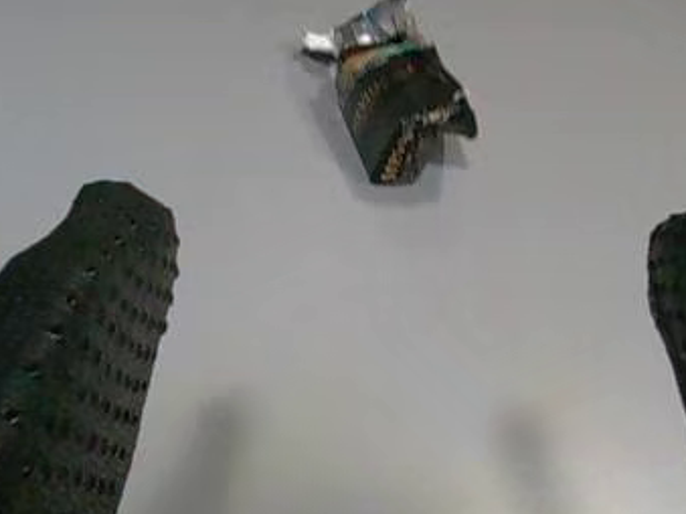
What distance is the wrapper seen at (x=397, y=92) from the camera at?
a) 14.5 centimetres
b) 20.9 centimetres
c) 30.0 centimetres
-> c
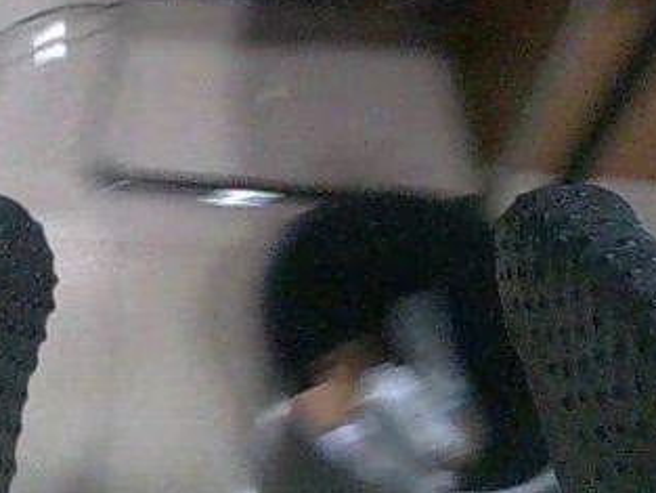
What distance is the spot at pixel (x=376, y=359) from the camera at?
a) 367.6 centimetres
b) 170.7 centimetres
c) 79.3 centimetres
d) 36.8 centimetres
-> c
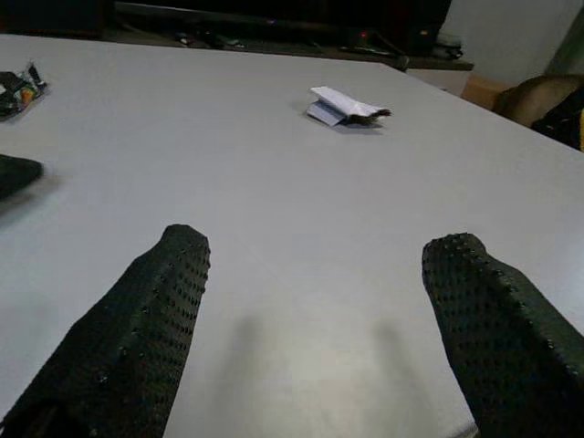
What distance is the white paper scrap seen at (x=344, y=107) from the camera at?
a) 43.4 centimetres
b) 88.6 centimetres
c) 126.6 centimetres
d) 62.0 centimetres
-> a
